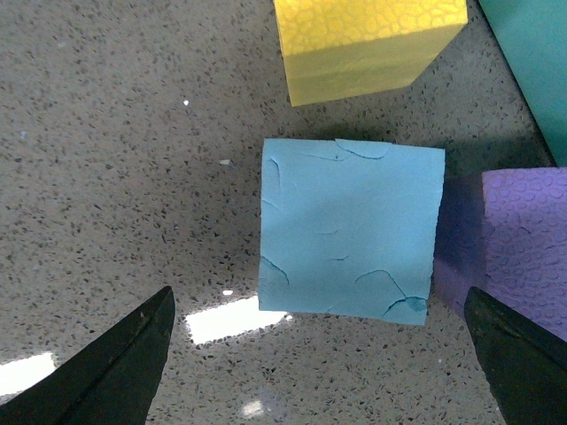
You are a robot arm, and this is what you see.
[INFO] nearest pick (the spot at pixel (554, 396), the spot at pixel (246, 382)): The spot at pixel (554, 396)
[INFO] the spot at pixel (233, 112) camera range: 17.3 cm
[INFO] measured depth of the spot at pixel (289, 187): 11.7 cm
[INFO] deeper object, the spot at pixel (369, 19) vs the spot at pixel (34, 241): The spot at pixel (34, 241)
